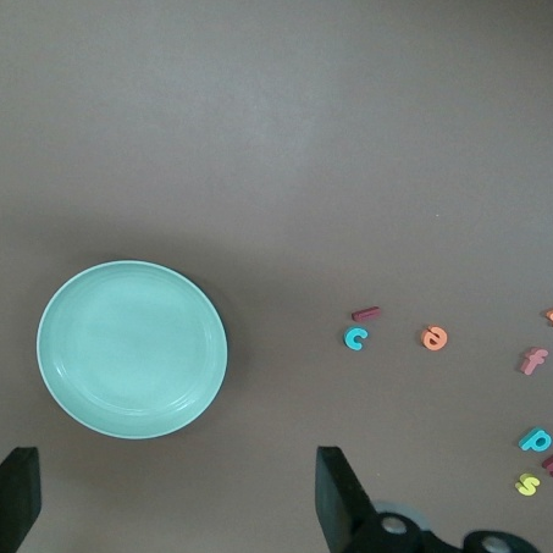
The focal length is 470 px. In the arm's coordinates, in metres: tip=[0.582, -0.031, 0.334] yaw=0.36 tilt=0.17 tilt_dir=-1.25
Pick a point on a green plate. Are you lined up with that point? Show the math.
Green plate: at (133, 339)
Spot straight below the gripper: (200, 255)
Gap right in the picture ≈ -0.073 m
Gap up in the picture ≈ -0.090 m
Picture right, in the arm's axes = (cos(yaw), sin(yaw)) = (cos(0.36), sin(0.36)) = (0.936, 0.352)
Picture up, in the arm's axes = (-sin(yaw), cos(yaw)) = (-0.352, 0.936)
Move = gap right * picture right + gap up * picture up = -0.073 * (0.936, 0.352) + (-0.090) * (-0.352, 0.936) = (-0.037, -0.110) m
Target = tip + move = (0.582, -0.031) + (-0.037, -0.110) = (0.545, -0.141) m
Distance to move = sqrt((-0.037)^2 + (-0.110)^2) = 0.116 m
Lined up (within 0.02 m)? 0.116 >= 0.02, so no
